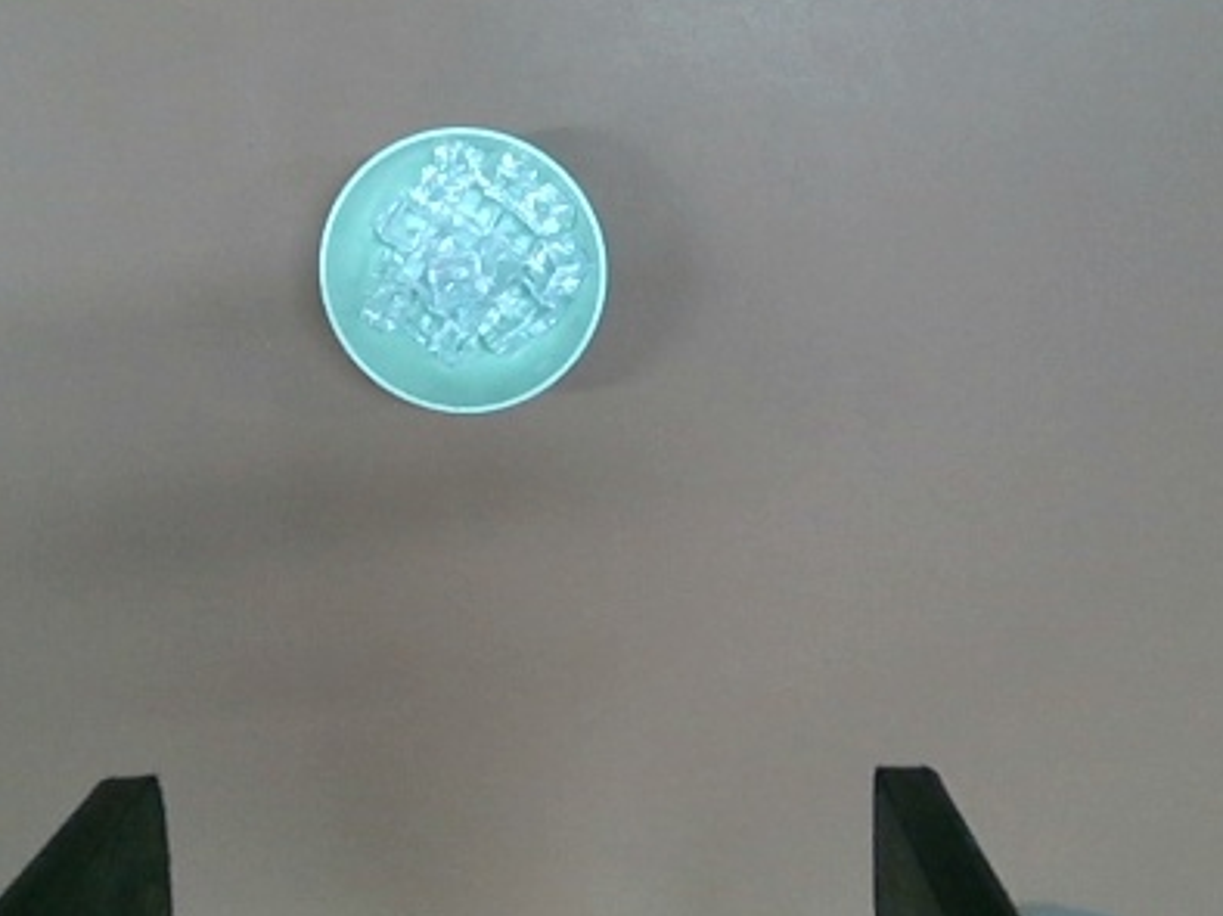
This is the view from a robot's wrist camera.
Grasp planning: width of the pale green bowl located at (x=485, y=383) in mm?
135 mm

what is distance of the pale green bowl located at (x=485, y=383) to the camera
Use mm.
591 mm

